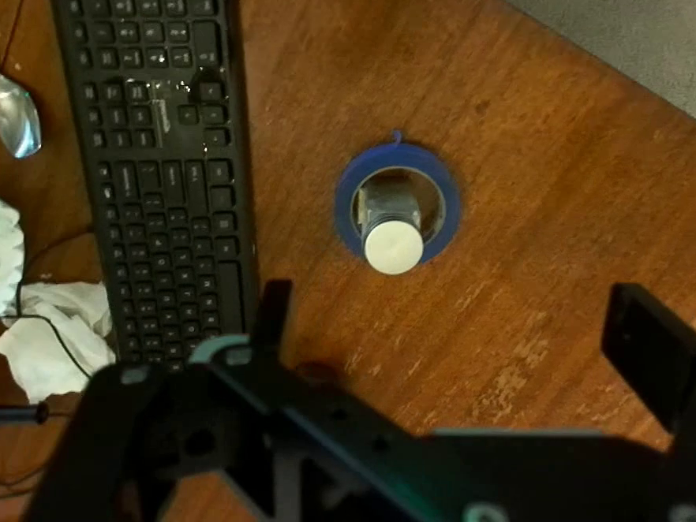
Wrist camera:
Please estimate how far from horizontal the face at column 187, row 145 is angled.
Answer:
about 2 degrees
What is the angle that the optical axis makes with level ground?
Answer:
about 64 degrees
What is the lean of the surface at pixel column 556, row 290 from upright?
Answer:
about 90 degrees
